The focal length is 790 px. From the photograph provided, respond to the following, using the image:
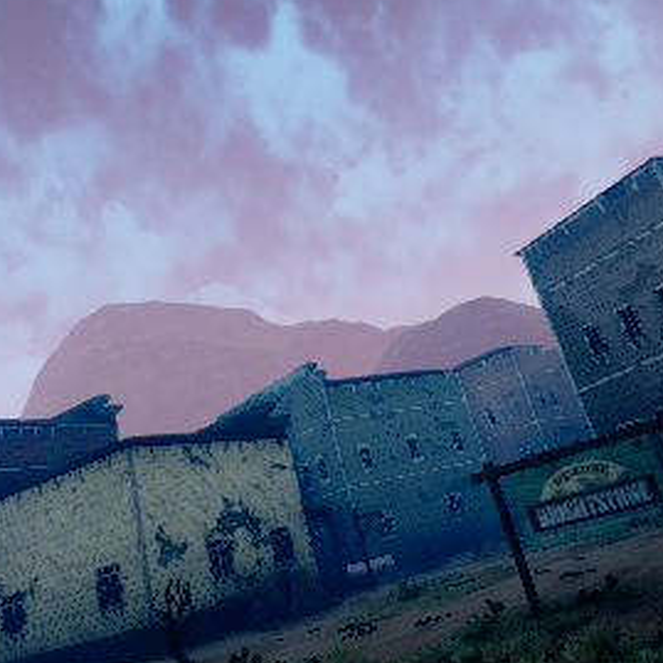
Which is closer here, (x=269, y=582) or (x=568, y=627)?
(x=568, y=627)

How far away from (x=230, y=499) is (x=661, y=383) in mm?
17762

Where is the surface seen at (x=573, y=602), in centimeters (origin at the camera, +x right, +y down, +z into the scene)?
(376, 406, 1403)

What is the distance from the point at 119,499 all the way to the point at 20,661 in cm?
811

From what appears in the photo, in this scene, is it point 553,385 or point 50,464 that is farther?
point 553,385

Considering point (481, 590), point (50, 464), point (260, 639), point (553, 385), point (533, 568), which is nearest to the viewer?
point (481, 590)

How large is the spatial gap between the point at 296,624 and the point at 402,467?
86.1 ft

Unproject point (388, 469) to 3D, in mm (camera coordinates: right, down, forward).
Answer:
(3363, 8048, 53192)

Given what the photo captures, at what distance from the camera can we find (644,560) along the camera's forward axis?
57.3 feet

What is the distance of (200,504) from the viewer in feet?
112

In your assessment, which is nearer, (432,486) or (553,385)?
(432,486)

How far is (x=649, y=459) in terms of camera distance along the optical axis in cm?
1252

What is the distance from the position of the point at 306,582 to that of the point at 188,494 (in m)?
5.67

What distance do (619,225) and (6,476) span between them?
100 ft

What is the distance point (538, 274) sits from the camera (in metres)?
34.4

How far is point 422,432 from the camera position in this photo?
55827mm

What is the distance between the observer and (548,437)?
228 ft

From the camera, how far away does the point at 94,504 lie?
32.6 meters

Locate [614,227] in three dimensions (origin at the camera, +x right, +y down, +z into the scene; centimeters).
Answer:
(1062, -413, 3034)

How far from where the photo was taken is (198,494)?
34058 millimetres

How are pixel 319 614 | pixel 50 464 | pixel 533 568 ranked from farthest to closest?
pixel 50 464 → pixel 319 614 → pixel 533 568

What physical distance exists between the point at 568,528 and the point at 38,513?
88.3 feet

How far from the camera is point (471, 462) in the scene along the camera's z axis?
2259 inches
